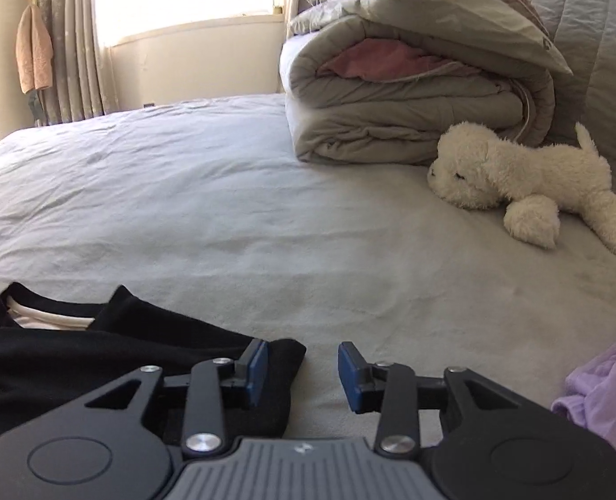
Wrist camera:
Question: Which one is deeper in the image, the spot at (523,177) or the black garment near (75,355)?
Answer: The spot at (523,177), it's more distant.

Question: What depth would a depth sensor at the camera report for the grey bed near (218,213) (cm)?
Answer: Looks like 37.5 cm.

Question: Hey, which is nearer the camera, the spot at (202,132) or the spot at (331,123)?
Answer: Should be the spot at (331,123).

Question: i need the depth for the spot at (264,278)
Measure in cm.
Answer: It's roughly 27.7 cm from the lens.

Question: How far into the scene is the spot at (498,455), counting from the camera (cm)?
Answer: About 4.6 cm from the camera.

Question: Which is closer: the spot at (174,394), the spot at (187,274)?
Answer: It's the spot at (174,394).

